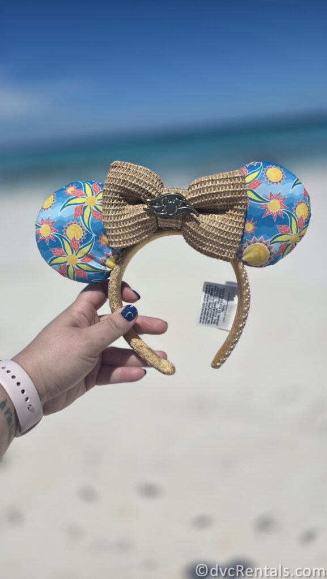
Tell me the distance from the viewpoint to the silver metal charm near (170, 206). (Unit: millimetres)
About 670 millimetres
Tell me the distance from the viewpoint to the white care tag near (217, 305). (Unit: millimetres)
About 735 millimetres
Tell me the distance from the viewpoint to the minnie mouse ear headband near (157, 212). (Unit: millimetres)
About 672 millimetres
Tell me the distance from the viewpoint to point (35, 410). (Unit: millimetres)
About 708 millimetres
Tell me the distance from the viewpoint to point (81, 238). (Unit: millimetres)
About 702 millimetres
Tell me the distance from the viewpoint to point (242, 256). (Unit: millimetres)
About 703 millimetres
